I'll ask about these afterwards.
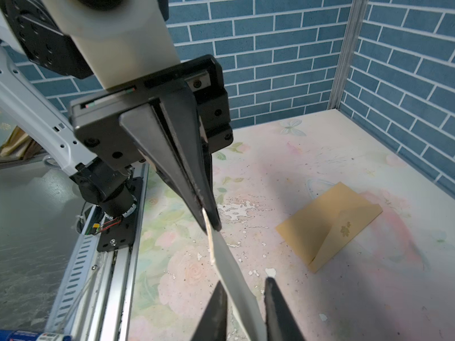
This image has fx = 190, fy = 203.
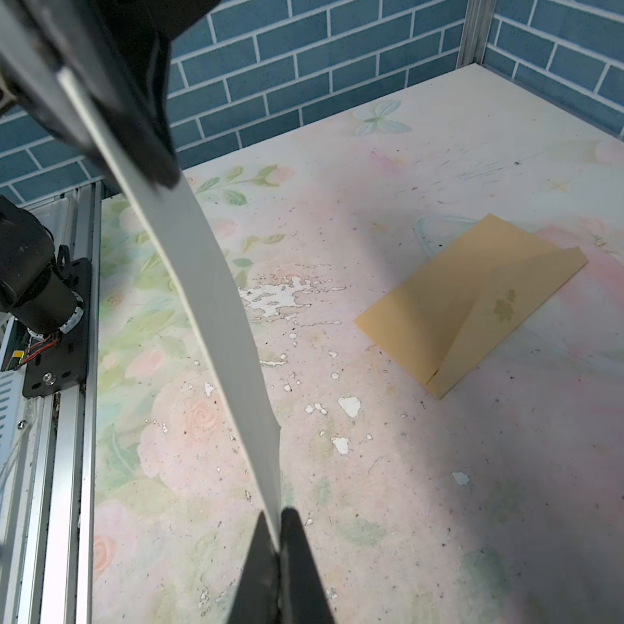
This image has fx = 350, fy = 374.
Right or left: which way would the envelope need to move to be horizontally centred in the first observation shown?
left
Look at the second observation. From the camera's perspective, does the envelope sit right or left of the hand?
right
